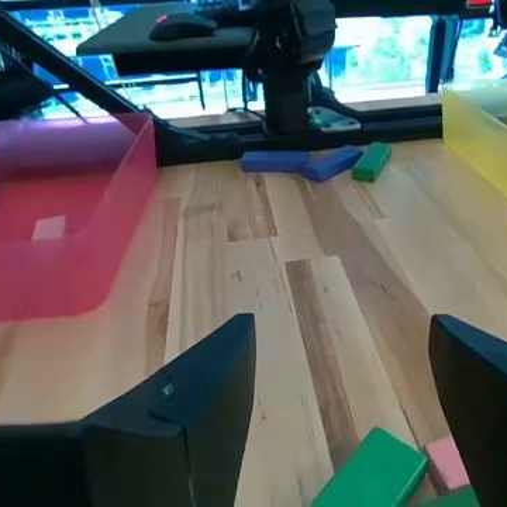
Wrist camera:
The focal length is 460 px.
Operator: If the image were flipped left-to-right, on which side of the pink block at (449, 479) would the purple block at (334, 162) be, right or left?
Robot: Right.
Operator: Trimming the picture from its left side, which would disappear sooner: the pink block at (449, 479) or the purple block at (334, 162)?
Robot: The purple block.
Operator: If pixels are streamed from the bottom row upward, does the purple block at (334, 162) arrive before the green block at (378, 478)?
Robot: No.
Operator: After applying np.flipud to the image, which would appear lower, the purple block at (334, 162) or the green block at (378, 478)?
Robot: The purple block.
